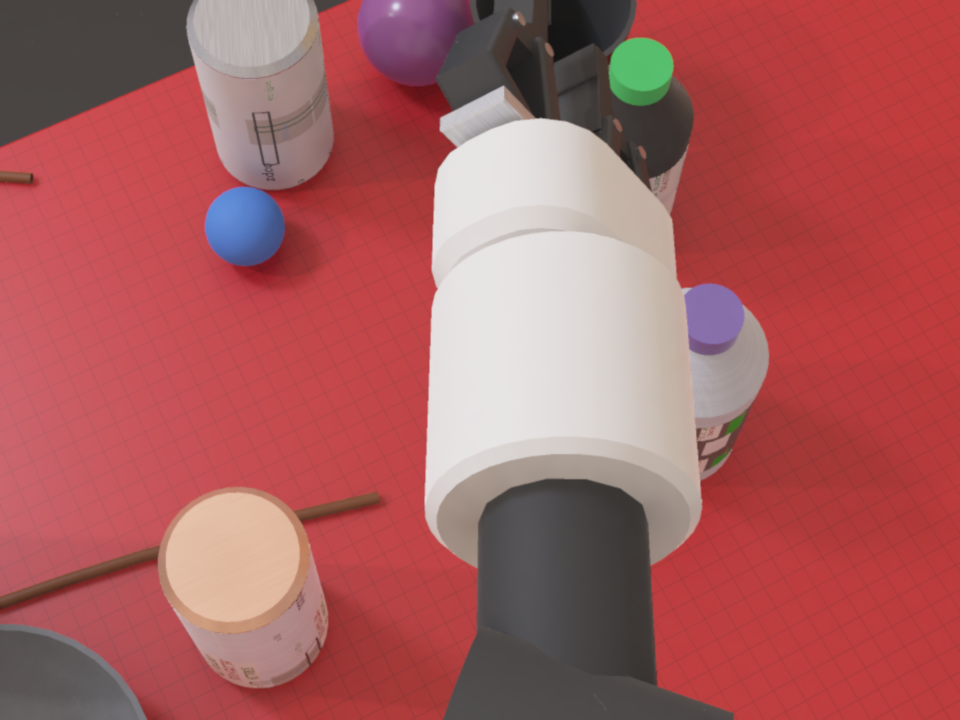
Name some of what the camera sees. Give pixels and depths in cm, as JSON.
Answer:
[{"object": "ball", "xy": [244, 226], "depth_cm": 86.4}]

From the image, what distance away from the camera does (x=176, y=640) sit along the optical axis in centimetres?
81.7

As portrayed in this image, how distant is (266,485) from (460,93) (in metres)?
0.420

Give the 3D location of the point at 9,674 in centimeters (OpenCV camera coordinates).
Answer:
(-22.8, 15.2, 79.1)

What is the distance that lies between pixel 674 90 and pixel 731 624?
0.882ft

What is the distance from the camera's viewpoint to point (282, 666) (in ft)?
2.543

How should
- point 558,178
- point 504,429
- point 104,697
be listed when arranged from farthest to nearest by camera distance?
point 104,697, point 558,178, point 504,429

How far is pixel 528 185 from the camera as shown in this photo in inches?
17.30

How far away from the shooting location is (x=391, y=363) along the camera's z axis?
87.8cm

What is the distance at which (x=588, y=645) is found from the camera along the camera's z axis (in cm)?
37.7

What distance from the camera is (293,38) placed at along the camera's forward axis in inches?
32.02

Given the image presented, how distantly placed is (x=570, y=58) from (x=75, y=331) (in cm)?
43.2

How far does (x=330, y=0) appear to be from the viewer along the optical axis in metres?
1.938

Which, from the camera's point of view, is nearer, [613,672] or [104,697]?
[613,672]

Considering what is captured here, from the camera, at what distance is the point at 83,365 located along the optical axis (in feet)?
2.870

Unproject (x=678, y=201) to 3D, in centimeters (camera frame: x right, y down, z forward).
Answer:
(11.2, -8.9, 91.9)

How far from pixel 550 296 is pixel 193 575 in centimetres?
33.7

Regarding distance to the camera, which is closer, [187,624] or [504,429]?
[504,429]
